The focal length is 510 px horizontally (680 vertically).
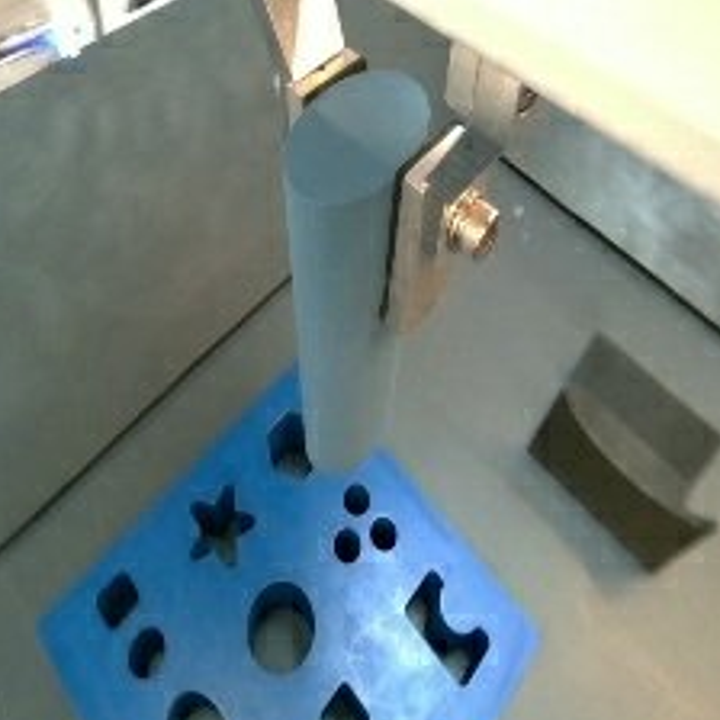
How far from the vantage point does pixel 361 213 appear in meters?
0.11

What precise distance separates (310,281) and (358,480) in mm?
251

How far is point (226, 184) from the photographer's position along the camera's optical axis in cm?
45.4

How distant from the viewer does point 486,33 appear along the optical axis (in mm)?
76

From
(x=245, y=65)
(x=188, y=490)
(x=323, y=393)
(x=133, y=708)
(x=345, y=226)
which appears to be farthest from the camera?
(x=245, y=65)

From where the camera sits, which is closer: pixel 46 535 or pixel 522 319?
pixel 46 535

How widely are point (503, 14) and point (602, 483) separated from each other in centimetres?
38.5

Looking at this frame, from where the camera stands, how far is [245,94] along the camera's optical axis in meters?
0.46

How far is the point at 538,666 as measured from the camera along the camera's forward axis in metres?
0.37

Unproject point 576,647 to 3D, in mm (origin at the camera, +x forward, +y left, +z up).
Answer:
(379, -160, -160)

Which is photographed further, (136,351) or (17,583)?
(136,351)

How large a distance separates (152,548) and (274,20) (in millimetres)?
286

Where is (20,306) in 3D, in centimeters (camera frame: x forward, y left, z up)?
(35.6, 25.0, 2.9)

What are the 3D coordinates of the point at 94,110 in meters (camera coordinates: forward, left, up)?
(0.379, 0.206, 0.146)

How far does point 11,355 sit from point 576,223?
56.5cm

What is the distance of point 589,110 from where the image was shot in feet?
0.23

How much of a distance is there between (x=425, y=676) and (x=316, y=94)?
0.900 feet

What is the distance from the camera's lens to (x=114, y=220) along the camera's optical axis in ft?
1.29

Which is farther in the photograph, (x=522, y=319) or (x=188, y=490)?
(x=522, y=319)

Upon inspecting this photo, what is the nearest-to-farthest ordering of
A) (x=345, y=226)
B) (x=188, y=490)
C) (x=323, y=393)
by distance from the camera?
(x=345, y=226) < (x=323, y=393) < (x=188, y=490)

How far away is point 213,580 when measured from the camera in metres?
0.32

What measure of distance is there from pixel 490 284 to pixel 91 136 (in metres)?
0.38

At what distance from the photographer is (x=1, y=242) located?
345mm
